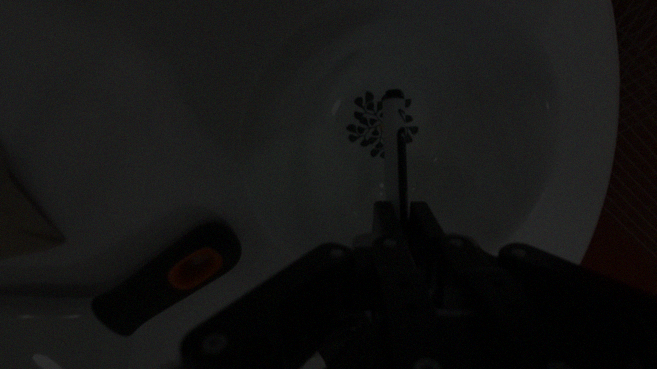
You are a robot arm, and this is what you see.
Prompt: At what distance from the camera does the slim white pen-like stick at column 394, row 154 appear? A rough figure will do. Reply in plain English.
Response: Relative to the camera, the slim white pen-like stick at column 394, row 154 sits at a depth of 17 centimeters.

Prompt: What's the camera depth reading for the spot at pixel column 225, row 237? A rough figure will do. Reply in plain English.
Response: From the viewpoint of this photo, the spot at pixel column 225, row 237 is 23 centimeters away.

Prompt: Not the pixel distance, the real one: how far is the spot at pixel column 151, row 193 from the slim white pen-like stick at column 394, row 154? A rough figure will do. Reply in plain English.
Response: distance from the spot at pixel column 151, row 193 to the slim white pen-like stick at column 394, row 154 is roughly 16 centimeters

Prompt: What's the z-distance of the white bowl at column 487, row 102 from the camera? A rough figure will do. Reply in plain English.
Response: The distance between the lens and the white bowl at column 487, row 102 is 22 centimeters.

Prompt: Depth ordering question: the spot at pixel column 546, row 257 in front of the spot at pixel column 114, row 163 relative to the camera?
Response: Yes.

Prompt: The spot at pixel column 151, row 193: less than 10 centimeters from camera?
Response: No.

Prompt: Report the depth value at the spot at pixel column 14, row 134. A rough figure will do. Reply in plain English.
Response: The scene depth at the spot at pixel column 14, row 134 is 22 centimeters.

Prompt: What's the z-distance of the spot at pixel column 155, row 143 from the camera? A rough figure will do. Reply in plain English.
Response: The spot at pixel column 155, row 143 lies at roughly 22 centimeters from the camera.

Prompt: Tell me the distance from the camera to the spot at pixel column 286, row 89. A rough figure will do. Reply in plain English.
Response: In camera coordinates, the spot at pixel column 286, row 89 has a depth of 21 centimeters.

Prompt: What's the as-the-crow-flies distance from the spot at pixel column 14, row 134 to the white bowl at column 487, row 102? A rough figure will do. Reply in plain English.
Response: The spot at pixel column 14, row 134 and the white bowl at column 487, row 102 sit about 27 centimeters from each other.

